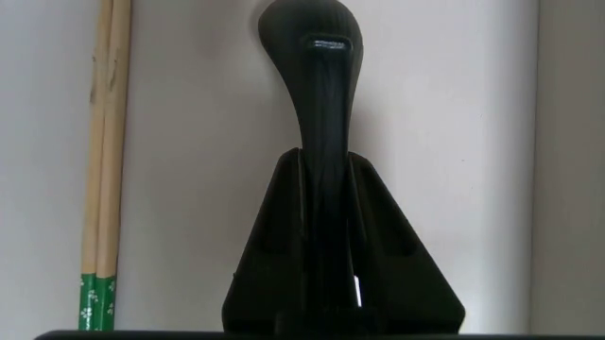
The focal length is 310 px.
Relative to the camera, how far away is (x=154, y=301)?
0.15 meters

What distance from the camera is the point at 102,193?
136 millimetres

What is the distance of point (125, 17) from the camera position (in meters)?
0.13

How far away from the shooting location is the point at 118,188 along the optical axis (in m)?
0.14

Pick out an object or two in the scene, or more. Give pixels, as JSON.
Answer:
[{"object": "dark spoon", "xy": [312, 47]}, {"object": "chopsticks", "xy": [105, 142]}]
